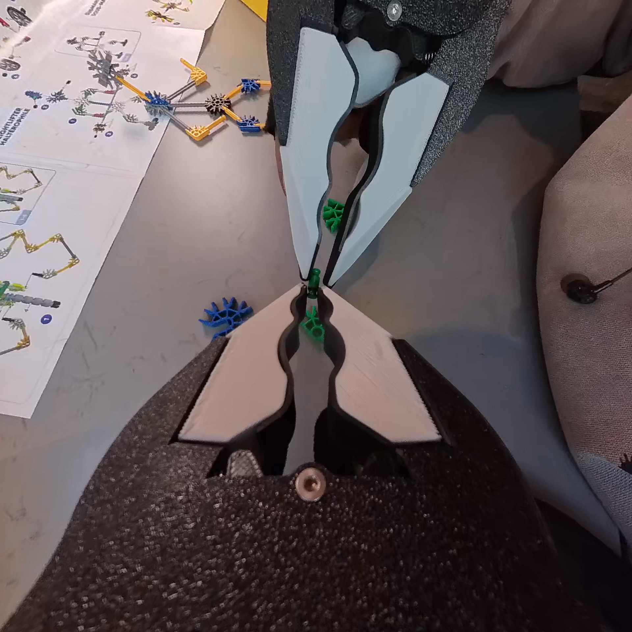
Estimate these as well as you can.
| proximity winner the point at [588, 65] vs the point at [181, 330] | point at [181, 330] |
| proximity winner the point at [292, 55] vs the point at [52, 439] | point at [292, 55] |
| proximity winner the point at [497, 67] vs the point at [476, 70] | point at [476, 70] |
| the point at [621, 120] depth estimate (m) | 0.165 |
| spatial distance the point at [292, 55] to the point at [621, 120] (m) | 0.210 |
